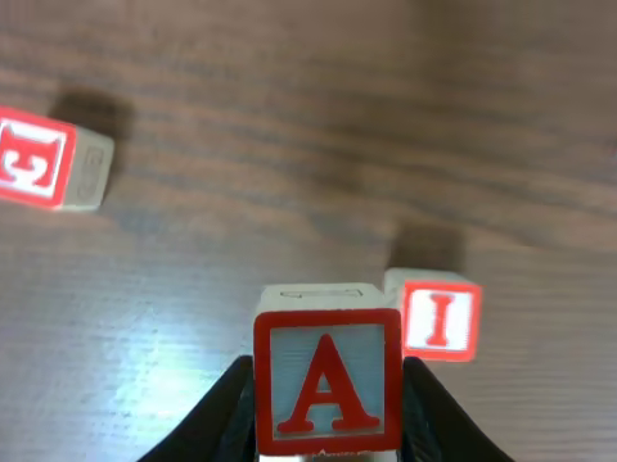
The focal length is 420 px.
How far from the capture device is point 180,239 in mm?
178

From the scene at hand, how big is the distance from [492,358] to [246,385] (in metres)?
0.14

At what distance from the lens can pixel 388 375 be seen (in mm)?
80

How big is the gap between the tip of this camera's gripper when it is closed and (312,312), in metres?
0.02

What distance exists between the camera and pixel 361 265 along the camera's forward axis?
7.13 inches

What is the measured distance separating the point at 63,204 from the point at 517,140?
18.3 centimetres

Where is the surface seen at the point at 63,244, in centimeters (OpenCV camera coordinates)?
(-10.1, 0.6, 17.6)

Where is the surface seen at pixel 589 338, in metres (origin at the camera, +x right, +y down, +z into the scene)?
(0.131, 0.050, 0.187)

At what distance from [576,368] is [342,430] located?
0.535 feet

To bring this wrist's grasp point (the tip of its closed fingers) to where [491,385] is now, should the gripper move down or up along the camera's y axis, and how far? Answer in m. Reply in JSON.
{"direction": "down", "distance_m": 0.037}

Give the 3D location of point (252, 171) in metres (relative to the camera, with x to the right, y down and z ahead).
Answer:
(-0.023, -0.025, 0.177)

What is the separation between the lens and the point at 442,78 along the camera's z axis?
0.584ft

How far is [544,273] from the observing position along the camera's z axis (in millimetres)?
185

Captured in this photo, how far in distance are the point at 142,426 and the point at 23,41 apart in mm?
167

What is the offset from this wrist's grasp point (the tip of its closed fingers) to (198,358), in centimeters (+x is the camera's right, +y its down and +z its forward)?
(-5.0, 2.1, 8.6)

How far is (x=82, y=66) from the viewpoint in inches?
6.80

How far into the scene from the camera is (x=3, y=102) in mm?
172

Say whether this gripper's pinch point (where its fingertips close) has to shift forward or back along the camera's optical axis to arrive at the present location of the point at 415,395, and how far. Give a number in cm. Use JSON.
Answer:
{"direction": "back", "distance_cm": 2.1}

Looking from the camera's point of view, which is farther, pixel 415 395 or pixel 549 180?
pixel 549 180

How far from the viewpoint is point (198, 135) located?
17.6 cm

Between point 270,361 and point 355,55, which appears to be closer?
point 270,361

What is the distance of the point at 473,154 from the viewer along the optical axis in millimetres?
180

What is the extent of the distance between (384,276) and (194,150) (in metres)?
0.10

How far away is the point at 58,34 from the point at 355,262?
154mm
